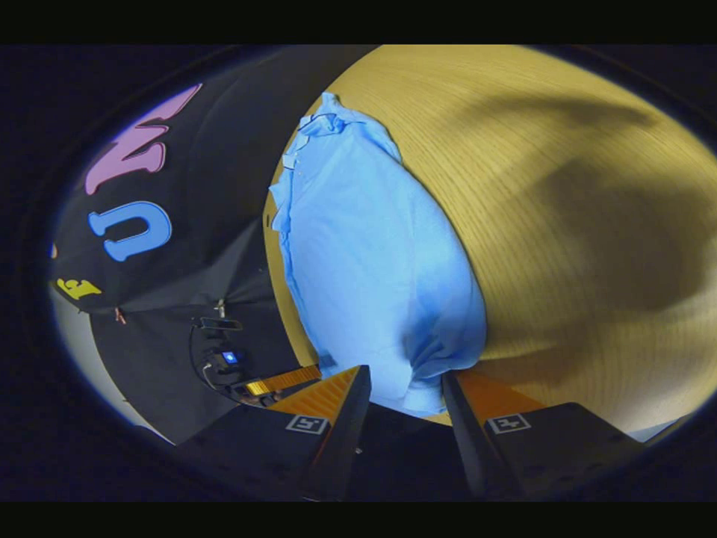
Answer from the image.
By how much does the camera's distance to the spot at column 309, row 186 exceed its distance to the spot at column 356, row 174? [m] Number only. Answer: 0.128
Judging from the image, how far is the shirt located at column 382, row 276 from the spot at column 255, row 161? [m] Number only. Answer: 0.676
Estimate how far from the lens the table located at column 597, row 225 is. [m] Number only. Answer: 0.065
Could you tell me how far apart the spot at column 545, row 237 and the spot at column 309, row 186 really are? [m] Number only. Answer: 0.346
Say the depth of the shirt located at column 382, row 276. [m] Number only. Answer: 0.222
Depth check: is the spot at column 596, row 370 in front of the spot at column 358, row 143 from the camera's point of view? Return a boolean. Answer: True
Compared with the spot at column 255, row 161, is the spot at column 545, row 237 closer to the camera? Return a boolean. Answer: True
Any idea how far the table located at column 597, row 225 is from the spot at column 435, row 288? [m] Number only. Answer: 0.108
